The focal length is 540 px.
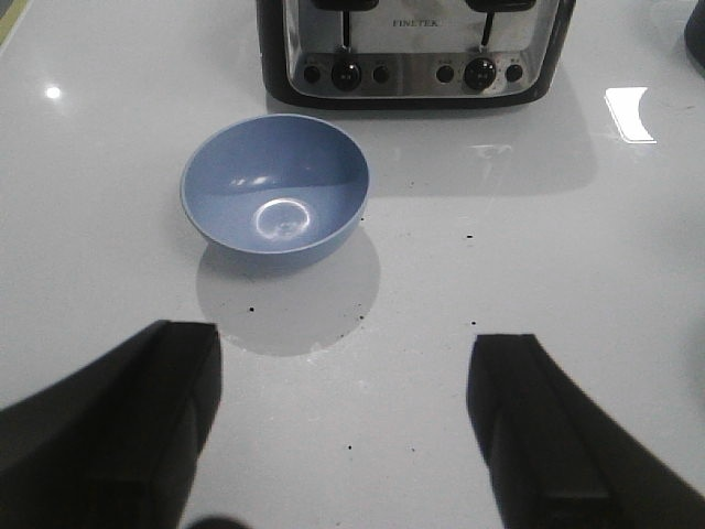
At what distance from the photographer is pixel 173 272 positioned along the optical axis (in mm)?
404

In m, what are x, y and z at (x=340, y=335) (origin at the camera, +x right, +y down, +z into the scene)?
(-0.009, 0.066, 0.372)

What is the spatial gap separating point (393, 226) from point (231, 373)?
0.17 m

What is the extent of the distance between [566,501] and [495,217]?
14.94 inches

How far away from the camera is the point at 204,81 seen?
1.782 ft

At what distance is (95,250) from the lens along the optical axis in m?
0.42

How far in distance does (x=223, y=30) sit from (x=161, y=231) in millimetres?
281

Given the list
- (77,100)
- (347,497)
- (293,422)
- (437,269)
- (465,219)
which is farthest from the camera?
(77,100)

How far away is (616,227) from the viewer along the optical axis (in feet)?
1.41

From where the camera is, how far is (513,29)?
44.4 cm

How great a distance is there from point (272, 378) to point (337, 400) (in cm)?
4.5

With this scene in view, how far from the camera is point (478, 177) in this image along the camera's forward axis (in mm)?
464

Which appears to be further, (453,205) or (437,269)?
(453,205)

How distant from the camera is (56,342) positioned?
0.37m

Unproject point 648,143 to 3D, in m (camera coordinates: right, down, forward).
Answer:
(0.265, -0.086, 0.490)

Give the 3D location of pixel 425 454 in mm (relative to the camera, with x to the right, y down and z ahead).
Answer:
(43, 128, 325)

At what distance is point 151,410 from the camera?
0.282ft

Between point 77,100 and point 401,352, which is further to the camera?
point 77,100

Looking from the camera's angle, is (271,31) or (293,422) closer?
(293,422)

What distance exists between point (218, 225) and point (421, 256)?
0.15m

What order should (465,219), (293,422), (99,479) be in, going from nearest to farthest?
(99,479)
(293,422)
(465,219)

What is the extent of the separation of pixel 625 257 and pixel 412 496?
241 millimetres

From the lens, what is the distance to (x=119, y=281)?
39.9 centimetres
